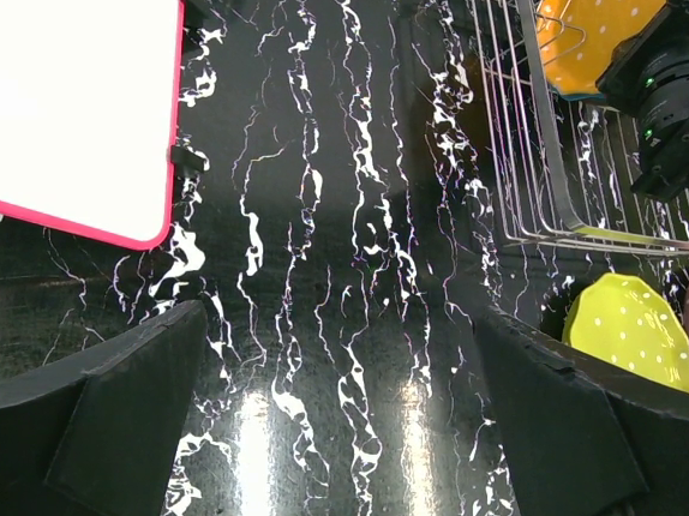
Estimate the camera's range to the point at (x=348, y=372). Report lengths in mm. 384 mm
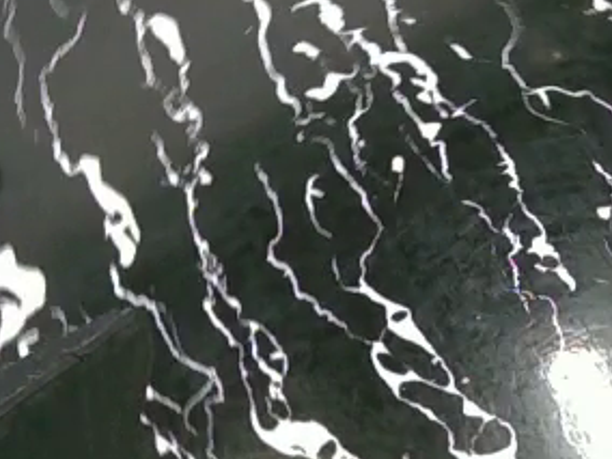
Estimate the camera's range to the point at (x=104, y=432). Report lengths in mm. 132 mm
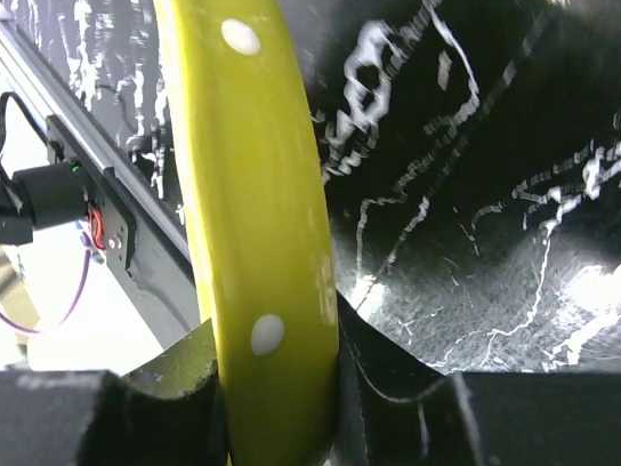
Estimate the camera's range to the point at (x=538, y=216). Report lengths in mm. 163 mm
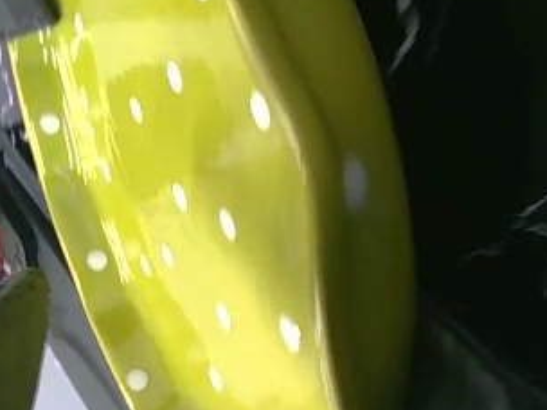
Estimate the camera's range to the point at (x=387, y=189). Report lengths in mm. 101 mm
